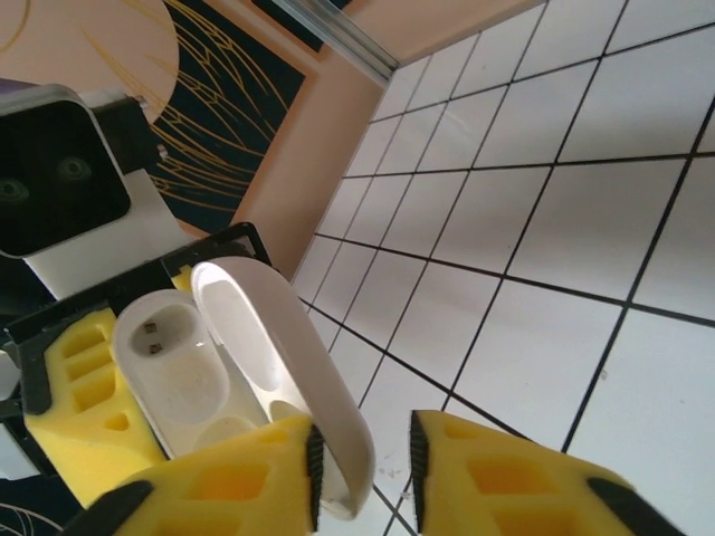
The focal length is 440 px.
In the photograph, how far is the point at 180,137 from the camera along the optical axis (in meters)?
0.668

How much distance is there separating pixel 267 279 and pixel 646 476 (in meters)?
0.228

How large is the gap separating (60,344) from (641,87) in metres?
0.379

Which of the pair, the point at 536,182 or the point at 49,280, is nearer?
the point at 49,280

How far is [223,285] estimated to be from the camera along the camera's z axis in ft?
0.325

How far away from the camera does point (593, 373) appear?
259 millimetres

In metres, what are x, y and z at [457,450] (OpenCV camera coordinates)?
(0.016, 0.029, 0.071)

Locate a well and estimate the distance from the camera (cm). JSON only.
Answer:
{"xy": [151, 336], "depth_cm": 12.4}

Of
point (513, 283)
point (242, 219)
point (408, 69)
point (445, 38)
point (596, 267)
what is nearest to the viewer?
point (596, 267)

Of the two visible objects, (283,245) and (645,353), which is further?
(283,245)

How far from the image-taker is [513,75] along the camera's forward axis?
45.0 centimetres

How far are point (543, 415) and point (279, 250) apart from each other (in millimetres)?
560

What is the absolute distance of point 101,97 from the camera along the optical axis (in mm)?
151

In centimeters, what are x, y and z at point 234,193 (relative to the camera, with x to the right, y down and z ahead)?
(-20.0, -12.8, 71.4)

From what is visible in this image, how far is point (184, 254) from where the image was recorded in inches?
6.20

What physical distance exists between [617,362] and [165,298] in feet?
0.796

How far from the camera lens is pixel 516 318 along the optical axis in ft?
1.053

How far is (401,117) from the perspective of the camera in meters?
0.624
